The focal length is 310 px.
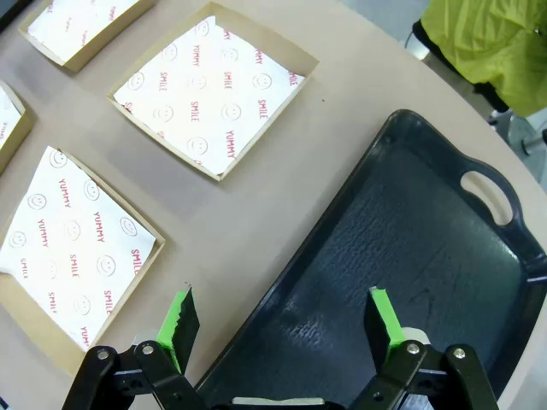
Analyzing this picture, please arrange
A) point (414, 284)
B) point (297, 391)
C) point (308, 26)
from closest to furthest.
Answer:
1. point (297, 391)
2. point (414, 284)
3. point (308, 26)

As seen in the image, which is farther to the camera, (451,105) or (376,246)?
(451,105)

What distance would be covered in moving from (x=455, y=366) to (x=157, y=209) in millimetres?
234

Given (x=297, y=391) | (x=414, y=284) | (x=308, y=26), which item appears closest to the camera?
(x=297, y=391)

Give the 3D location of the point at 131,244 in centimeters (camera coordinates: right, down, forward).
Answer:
(-11.9, 2.7, 23.8)

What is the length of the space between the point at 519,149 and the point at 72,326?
143.7 centimetres

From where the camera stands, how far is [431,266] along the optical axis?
264 millimetres

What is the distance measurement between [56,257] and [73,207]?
0.048 m

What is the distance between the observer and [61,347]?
211 millimetres

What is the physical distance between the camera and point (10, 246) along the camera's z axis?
20.4cm

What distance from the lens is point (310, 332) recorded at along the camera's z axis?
0.786ft

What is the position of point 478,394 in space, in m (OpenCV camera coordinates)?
(0.058, 0.052, 0.063)

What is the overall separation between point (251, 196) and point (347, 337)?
144 millimetres

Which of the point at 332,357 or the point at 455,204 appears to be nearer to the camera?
the point at 332,357

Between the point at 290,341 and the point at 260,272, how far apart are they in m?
0.061

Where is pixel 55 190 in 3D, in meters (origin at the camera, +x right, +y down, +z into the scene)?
(-0.185, -0.018, 0.216)

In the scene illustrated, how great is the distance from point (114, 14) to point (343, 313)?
15.63 inches

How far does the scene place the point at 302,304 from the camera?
24.3cm

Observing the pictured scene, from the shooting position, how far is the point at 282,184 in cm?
26.3

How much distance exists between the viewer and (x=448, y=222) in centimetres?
27.5

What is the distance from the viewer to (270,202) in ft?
0.852

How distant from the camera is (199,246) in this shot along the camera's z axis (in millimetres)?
246

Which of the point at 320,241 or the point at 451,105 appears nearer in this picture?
the point at 320,241
